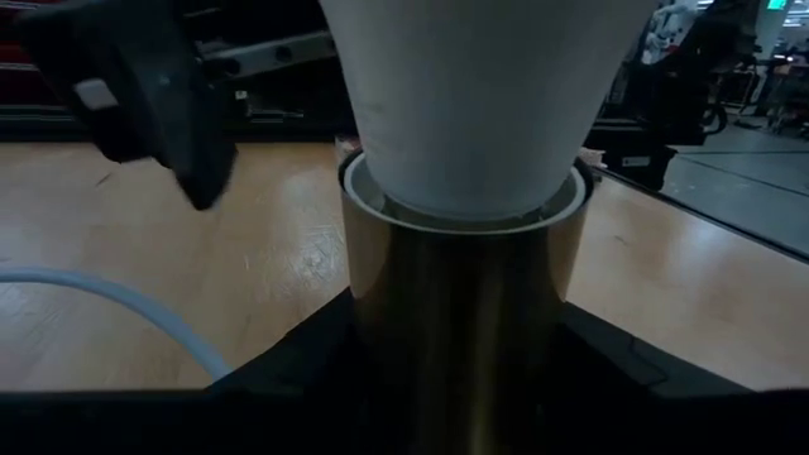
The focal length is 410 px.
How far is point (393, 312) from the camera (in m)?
0.067
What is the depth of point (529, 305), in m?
0.066
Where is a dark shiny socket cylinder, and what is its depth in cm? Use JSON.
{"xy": [459, 282], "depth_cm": 6.1}
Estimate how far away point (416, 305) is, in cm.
6.4
